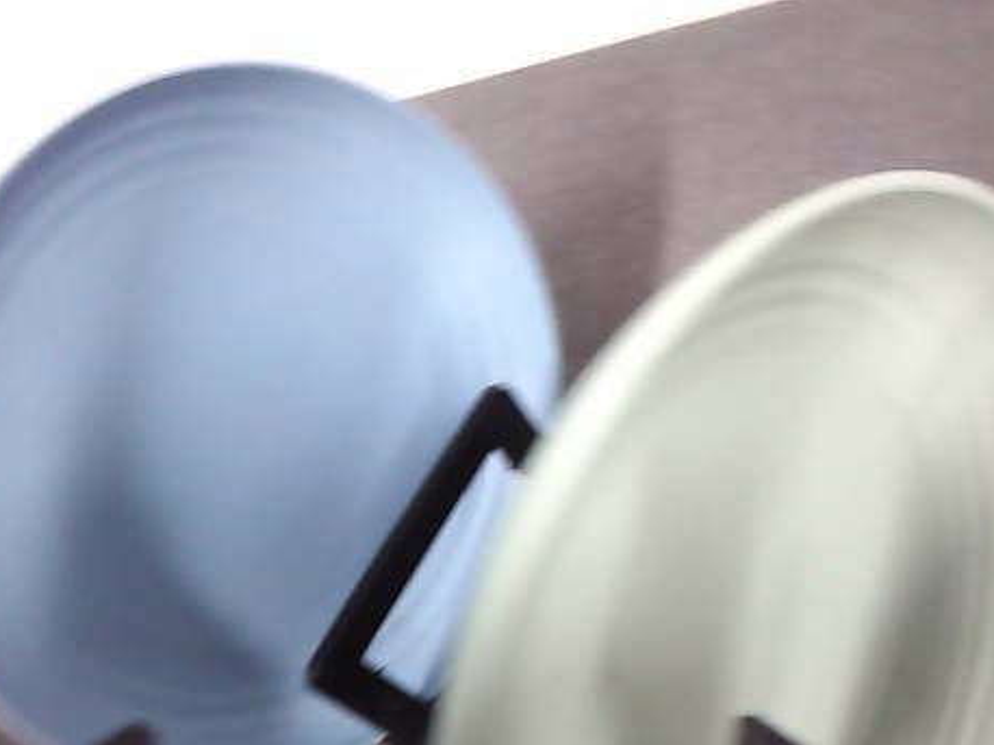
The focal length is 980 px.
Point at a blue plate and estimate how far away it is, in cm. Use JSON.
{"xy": [194, 355], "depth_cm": 27.8}
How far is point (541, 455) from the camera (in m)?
0.135
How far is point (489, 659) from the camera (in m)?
0.134
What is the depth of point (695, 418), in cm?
17.5
